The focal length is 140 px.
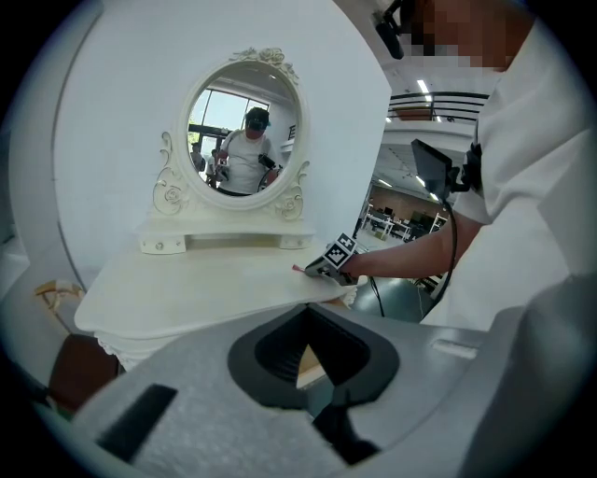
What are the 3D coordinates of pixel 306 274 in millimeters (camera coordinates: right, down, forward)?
(23, 141, 531)

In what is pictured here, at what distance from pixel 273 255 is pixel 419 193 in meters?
5.582

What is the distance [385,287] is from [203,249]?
2.636 m

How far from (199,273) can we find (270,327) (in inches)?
17.34

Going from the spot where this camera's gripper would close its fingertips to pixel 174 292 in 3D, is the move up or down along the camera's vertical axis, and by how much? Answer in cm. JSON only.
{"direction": "down", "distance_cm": 9.3}

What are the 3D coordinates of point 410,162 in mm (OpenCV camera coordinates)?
(3144, -2153, 3113)

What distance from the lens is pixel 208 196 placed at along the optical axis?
0.498 metres

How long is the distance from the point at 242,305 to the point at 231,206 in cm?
41.4

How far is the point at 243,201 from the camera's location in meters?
0.584

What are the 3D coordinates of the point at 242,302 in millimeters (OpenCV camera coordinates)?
(-154, 174, 345)

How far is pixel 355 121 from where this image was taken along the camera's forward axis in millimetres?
684

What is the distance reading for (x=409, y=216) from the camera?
14.040 ft

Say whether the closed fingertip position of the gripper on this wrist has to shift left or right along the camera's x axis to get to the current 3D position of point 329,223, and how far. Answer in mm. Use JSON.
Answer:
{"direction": "right", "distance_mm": 189}

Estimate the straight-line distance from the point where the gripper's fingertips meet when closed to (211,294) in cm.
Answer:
35.3

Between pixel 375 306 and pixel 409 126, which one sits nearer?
pixel 375 306

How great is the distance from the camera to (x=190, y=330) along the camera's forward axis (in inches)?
9.18

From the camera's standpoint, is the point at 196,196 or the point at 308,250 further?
the point at 308,250

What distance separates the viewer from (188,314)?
260mm

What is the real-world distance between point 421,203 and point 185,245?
5.951 m

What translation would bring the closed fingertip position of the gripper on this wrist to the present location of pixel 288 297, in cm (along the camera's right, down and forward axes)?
(-4.3, 12.5, 29.6)

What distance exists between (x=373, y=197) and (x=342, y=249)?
5.415m

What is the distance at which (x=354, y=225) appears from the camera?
110.8 cm

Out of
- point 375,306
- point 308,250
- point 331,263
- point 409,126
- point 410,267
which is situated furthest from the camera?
point 409,126

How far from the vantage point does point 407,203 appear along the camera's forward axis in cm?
426.0

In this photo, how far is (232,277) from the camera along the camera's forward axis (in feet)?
1.367

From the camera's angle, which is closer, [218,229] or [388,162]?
[218,229]

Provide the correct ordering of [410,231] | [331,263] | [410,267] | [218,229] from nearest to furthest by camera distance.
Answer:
[410,267] < [331,263] < [218,229] < [410,231]
